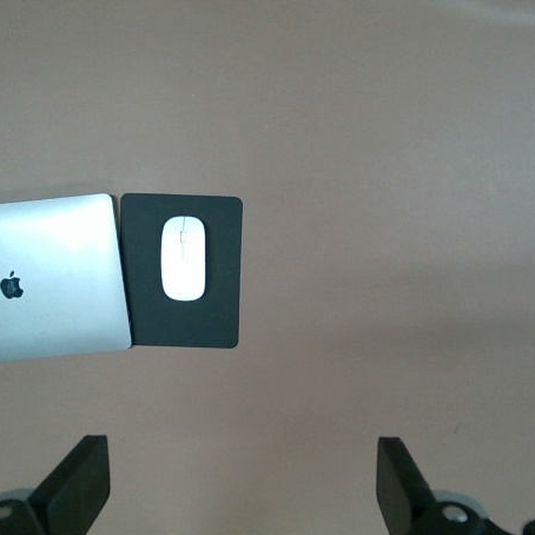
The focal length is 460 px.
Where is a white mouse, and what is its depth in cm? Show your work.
Position in the image: (182, 246)
Endpoints: (183, 216), (183, 301)
Size in the image = 301 − 216 = 85 px
Physical size ≈ 11.4 cm
Distance = focal length × physical size ÷ size in the image = 460 × 11.4 ÷ 85 = 61.7 cm
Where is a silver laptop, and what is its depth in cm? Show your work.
Position in the image: (17, 279)
Endpoints: (1, 204), (16, 358)
Size in the image = √((16 − 1)² + (358 − 204)²) = 155 px
Physical size ≈ 20.8 cm
Distance = focal length × physical size ÷ size in the image = 460 × 20.8 ÷ 155 = 61.7 cm
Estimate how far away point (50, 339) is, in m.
0.621
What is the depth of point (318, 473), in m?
0.667
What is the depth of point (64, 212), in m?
0.597
